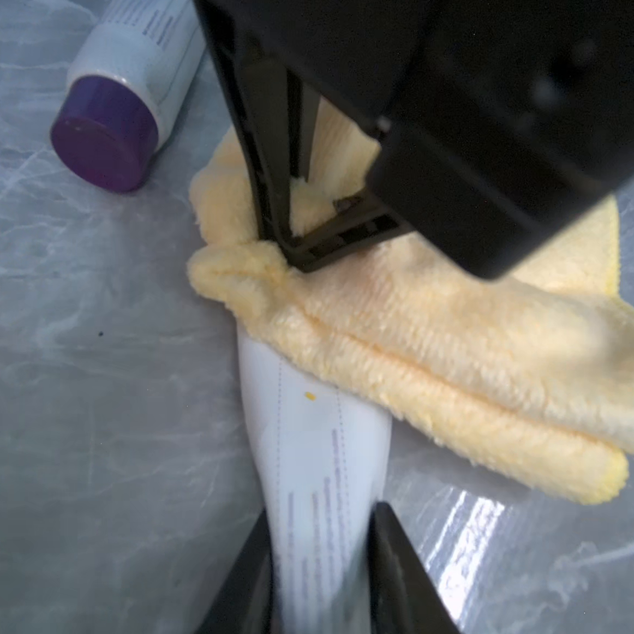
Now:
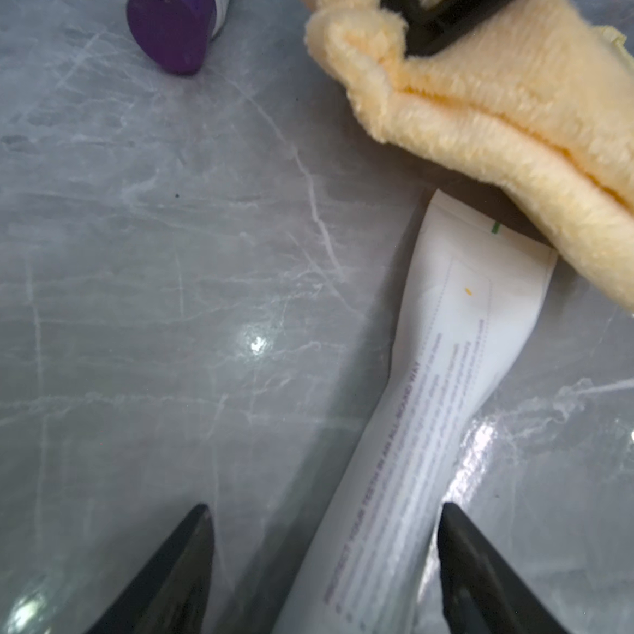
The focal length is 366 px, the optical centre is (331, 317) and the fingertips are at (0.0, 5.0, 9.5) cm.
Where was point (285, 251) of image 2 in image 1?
[222, 396]
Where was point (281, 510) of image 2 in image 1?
out of view
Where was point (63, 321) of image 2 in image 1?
out of view
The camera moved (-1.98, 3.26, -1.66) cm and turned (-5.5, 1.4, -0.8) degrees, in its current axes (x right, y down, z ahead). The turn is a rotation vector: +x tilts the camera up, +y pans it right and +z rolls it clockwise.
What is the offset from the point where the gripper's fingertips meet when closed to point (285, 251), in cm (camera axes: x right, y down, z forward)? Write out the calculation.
Match in image 1: (222, 396)
Lens distortion: small, but non-square pixels can throw off triangulation
Depth by eye ≈ 12.7 cm
Right of the camera ≈ -1.6 cm
Down from the camera ≈ -2.1 cm
Offset = (right, down, depth) - fingertips = (-1.6, -2.1, 12.7) - (0.0, 5.0, 9.5) = (-1.6, -7.1, 3.2) cm
Between the fingers? no
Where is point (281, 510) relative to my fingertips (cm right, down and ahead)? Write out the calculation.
Match in image 1: out of view, so can't triangulate
Depth by eye ≈ 10.2 cm
Right of the camera ≈ -1.4 cm
Down from the camera ≈ 5.1 cm
Offset = (right, down, depth) - fingertips = (-1.4, 5.1, 10.2) - (0.0, 5.0, 9.5) = (-1.4, 0.1, 0.7) cm
Between the fingers? maybe
